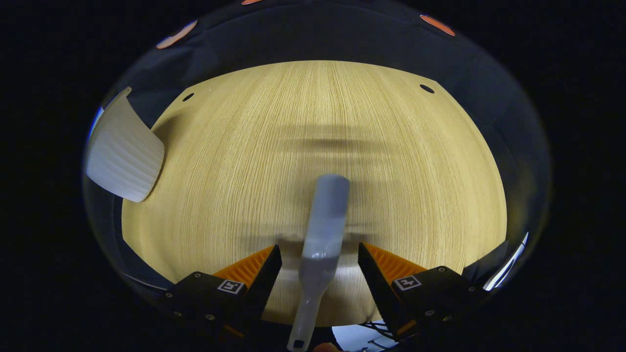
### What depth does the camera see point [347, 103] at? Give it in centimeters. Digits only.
25.3

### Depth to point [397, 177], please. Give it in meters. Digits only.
0.189

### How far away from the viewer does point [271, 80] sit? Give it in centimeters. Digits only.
30.3

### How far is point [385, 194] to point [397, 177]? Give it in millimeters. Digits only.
36

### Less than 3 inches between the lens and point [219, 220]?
no

